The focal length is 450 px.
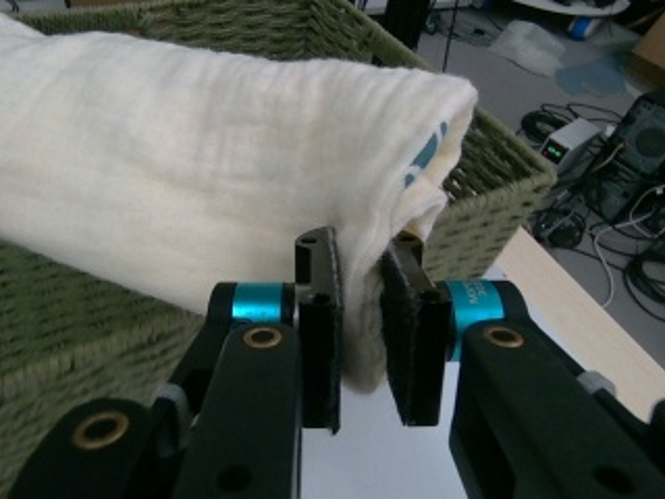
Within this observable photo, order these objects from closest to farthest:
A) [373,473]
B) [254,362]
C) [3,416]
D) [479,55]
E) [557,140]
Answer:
[254,362] < [3,416] < [373,473] < [557,140] < [479,55]

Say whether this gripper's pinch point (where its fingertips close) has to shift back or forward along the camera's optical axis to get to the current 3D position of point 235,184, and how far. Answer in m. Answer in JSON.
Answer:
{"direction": "forward", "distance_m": 0.023}

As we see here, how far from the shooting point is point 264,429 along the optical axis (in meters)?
0.051

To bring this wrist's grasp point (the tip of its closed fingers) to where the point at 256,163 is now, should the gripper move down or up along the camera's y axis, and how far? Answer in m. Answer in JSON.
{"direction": "up", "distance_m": 0.034}

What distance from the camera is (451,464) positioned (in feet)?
0.833

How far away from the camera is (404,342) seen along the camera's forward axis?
0.084 meters

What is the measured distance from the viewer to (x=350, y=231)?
107 millimetres

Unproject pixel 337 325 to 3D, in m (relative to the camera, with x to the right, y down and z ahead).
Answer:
(0.001, 0.013, 0.079)

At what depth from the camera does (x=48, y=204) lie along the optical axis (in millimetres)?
142

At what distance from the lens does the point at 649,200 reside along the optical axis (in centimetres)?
135.8

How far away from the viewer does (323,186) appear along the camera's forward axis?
12.2cm

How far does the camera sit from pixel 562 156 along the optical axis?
141.8cm

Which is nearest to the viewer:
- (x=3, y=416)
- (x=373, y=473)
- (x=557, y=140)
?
(x=3, y=416)

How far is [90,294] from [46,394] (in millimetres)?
149

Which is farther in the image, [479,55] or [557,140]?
[479,55]

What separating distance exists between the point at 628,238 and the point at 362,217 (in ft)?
5.229

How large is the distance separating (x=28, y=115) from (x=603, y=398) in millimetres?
168

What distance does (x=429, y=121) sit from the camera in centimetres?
10.6

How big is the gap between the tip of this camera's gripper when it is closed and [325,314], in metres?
0.035

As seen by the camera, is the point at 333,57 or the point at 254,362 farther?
the point at 333,57

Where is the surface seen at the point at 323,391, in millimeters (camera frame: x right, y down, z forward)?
(-2, 25, 79)

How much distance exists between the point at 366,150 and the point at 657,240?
1.602 meters

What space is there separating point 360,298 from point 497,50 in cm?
236.7

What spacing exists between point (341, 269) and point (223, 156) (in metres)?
0.058

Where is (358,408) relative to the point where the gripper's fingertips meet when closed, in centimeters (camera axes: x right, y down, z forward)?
(1.3, 8.5, 15.3)

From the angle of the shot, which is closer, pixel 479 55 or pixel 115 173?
pixel 115 173

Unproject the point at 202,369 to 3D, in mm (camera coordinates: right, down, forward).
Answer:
(-20, 19, 69)
